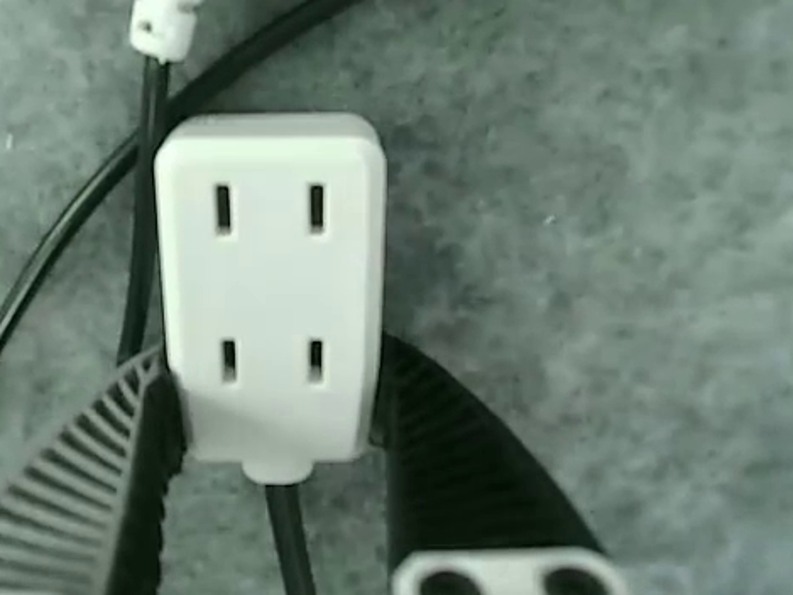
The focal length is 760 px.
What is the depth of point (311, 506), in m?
0.14
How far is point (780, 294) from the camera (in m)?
0.13
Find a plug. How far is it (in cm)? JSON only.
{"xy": [271, 200], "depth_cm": 9.3}
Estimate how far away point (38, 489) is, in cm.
8.8
